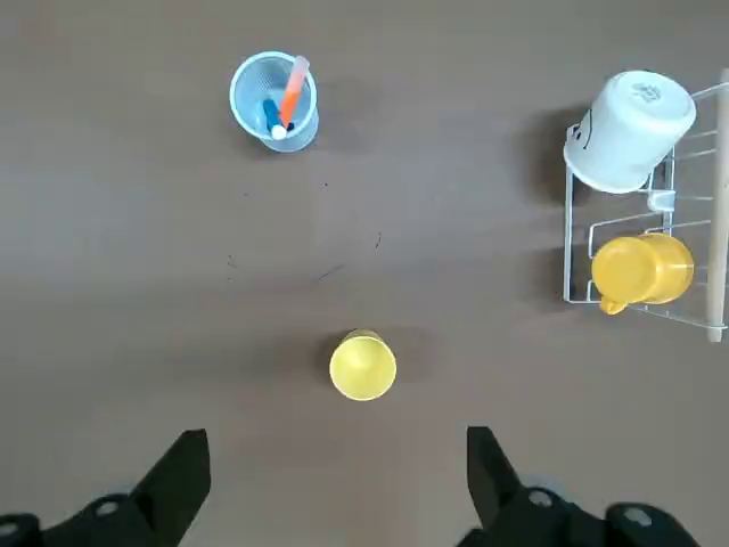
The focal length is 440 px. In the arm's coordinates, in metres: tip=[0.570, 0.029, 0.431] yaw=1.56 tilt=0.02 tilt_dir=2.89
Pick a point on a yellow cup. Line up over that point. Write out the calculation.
Yellow cup: pixel (363, 365)
Where the gripper would land: (359, 286)
Gap right in the picture ≈ 0.006 m
Gap up in the picture ≈ -0.090 m
Picture right, in the arm's axes = (cos(yaw), sin(yaw)) = (cos(1.56), sin(1.56)) = (0.011, 1.000)
Picture up, in the arm's axes = (-sin(yaw), cos(yaw)) = (-1.000, 0.011)
Move = gap right × picture right + gap up × picture up = 0.006 × (0.011, 1.000) + (-0.090) × (-1.000, 0.011) = (0.090, 0.005) m
Target = tip + move = (0.570, 0.029) + (0.090, 0.005) = (0.660, 0.034) m
Distance to move = √(0.090² + 0.005²) = 0.090 m
Lined up already (within 0.02 m)? 0.090 ≥ 0.02, so no
